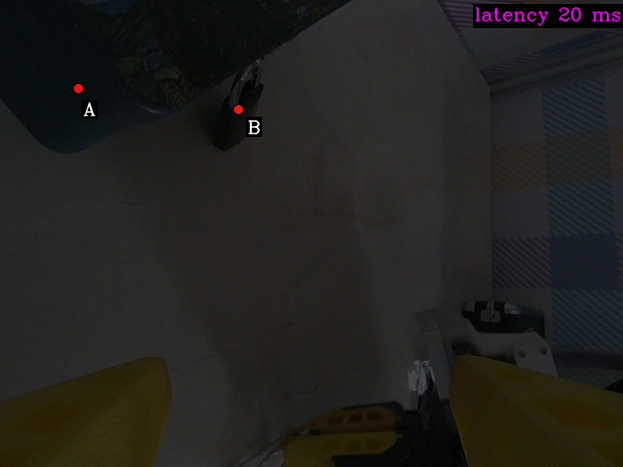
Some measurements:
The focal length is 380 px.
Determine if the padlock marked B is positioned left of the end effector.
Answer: yes
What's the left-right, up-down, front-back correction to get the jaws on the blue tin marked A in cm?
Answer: 6.7 cm to the left, 6.2 cm up and 5.0 cm forward
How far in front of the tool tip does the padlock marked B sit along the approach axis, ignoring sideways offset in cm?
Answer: 13.0 cm
